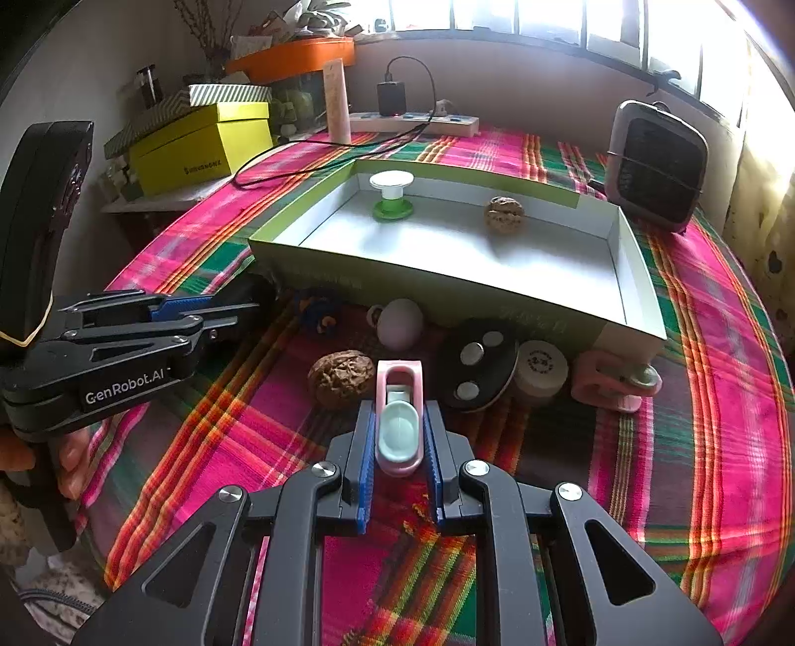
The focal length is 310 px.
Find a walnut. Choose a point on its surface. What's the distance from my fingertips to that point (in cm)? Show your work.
Where the fingertips would meet: pixel (397, 417), depth ≈ 12.9 cm
Walnut: pixel (341, 377), depth ≈ 12.3 cm
Forward = object depth - fingertip depth = 12.3 - 12.9 = -0.6 cm
Right of the fingertips ≈ -2.3 cm
Down from the fingertips ≈ -1.8 cm
Straight-line distance = sqrt(forward^2 + right^2 + down^2) = sqrt((-0.6)^2 + (-2.3)^2 + (-1.8)^2) = 3.0 cm
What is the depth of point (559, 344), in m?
0.131
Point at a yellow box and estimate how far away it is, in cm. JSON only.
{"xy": [211, 142], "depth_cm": 34.3}
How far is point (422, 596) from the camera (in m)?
0.082
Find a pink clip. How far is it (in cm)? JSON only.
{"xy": [602, 380], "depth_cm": 11.3}
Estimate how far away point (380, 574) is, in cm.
8.9
